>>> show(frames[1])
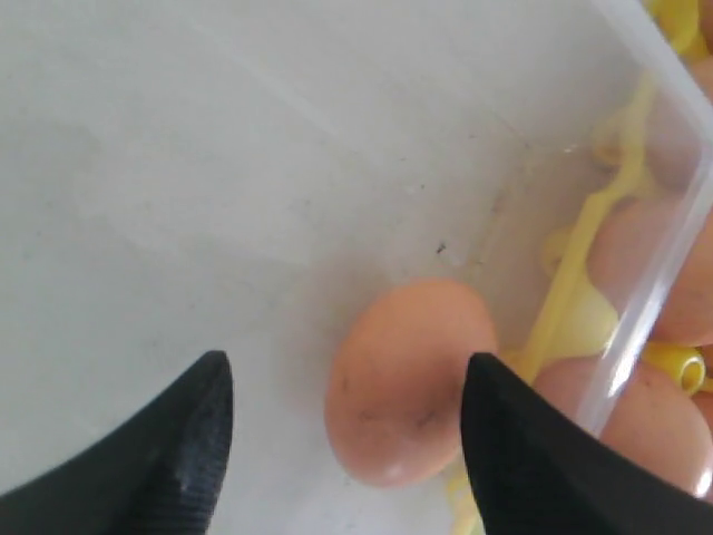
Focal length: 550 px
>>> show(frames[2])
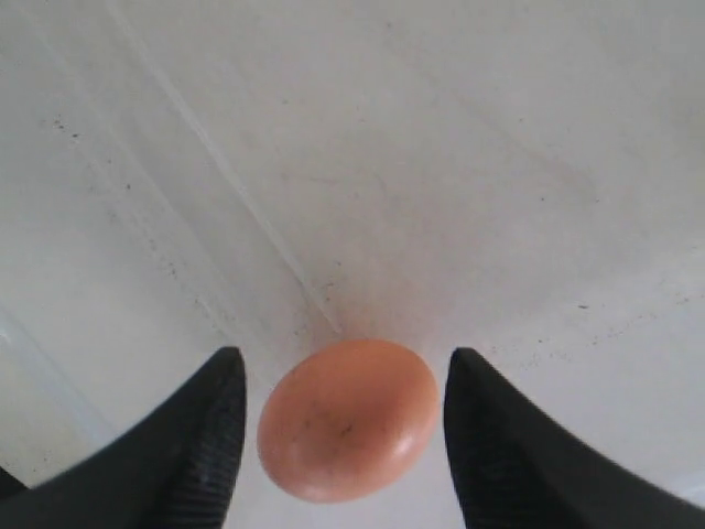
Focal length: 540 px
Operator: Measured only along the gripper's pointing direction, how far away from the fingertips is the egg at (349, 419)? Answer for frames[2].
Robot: 1.4 cm
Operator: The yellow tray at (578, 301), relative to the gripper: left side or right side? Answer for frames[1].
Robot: Right
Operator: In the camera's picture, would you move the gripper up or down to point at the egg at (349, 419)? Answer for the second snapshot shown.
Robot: Down
